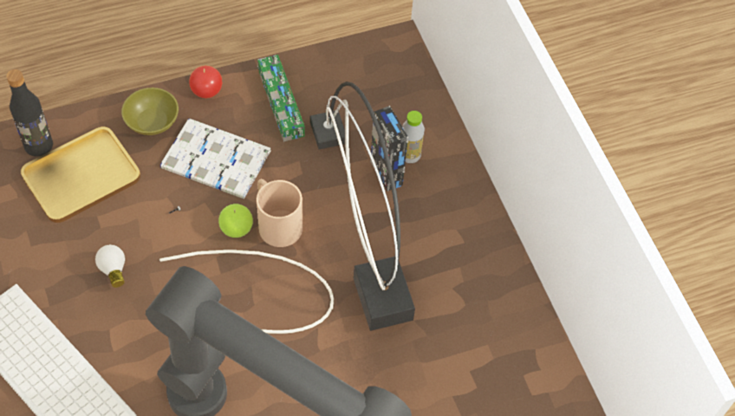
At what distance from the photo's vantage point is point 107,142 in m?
2.434

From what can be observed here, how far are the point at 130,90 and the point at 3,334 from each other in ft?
2.031

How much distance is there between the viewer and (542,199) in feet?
7.128

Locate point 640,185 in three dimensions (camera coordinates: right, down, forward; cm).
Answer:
(74.3, -6.3, 316.8)

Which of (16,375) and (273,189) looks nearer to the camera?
(16,375)

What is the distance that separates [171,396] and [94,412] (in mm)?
141

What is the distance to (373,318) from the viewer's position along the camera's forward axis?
2.183m

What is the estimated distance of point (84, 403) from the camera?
2111 millimetres

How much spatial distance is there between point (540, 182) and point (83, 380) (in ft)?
3.015

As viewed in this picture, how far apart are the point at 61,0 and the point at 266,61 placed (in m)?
1.190

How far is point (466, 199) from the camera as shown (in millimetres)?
2396

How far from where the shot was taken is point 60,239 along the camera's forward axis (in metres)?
2.310

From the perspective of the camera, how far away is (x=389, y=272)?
223.5cm

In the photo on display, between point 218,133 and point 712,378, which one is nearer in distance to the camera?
point 712,378

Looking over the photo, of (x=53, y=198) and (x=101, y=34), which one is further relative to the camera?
(x=101, y=34)

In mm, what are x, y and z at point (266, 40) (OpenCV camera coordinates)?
(-295, -489, 3390)

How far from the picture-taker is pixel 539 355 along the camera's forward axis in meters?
2.214
